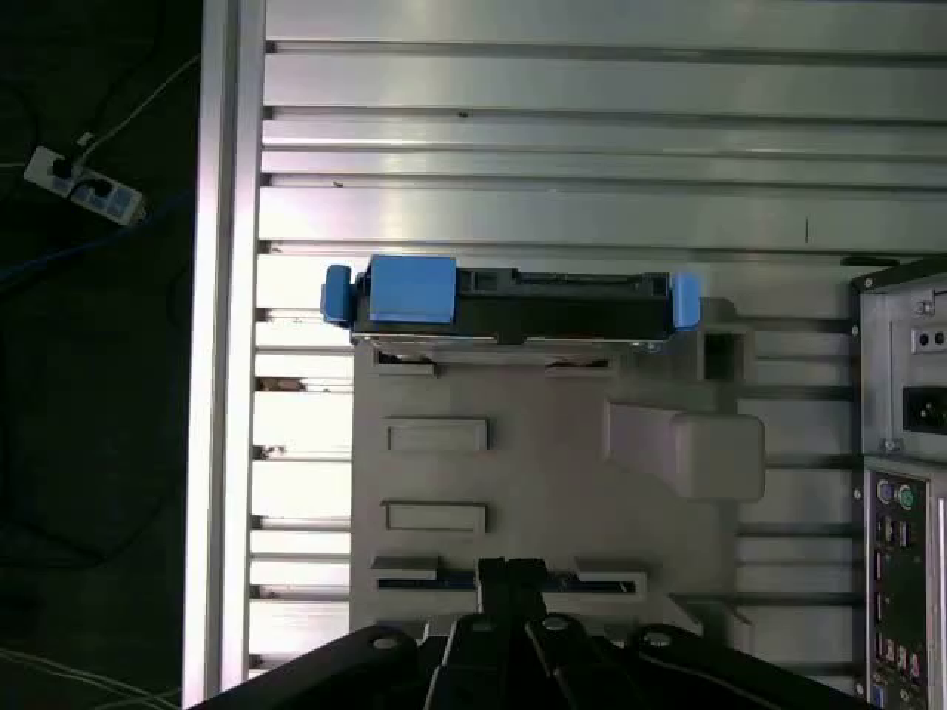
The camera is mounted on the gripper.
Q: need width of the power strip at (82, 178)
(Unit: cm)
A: 7.3 centimeters, roughly.
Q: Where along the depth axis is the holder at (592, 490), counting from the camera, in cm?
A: Looks like 33.0 centimeters.
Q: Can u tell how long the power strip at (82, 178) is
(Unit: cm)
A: About 24.0 centimeters.
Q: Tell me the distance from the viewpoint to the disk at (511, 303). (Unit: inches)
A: Somewhere near 7.3 inches.
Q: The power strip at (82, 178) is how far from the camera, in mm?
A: 1147 millimeters.
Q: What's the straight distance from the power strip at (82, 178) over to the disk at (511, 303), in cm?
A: I'd say 128.5 centimeters.
